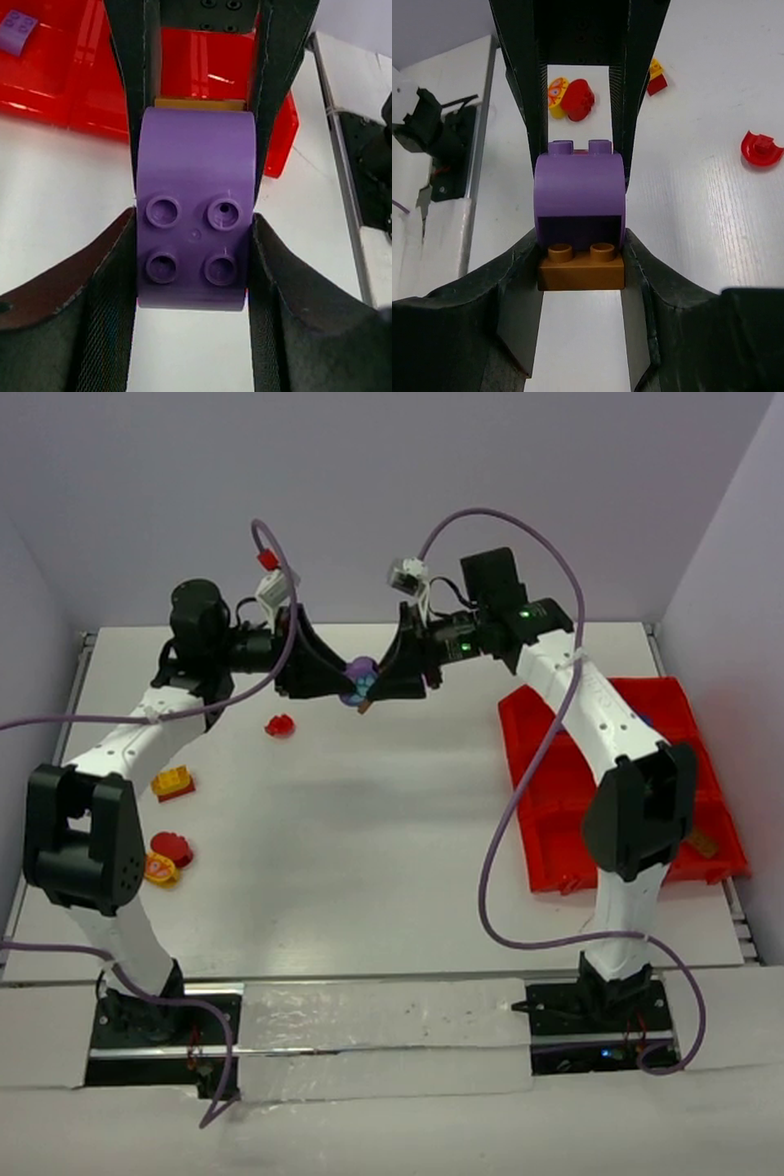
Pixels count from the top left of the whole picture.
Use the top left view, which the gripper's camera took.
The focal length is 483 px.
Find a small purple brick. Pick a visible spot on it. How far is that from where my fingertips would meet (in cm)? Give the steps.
Where the fingertips would meet: at (194, 220), depth ≈ 14.9 cm
Small purple brick: at (15, 31), depth ≈ 52.6 cm
Forward = object depth − fingertip depth = 52.6 − 14.9 = 37.7 cm
Right of the fingertips ≈ -21.2 cm
Down from the fingertips ≈ -16.2 cm
Total distance = √(forward² + right² + down²) = √(37.7² + (-21.2)² + (-16.2)²) = 46.2 cm
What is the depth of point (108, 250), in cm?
10.8
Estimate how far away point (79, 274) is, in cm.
9.4
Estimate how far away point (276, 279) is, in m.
0.092
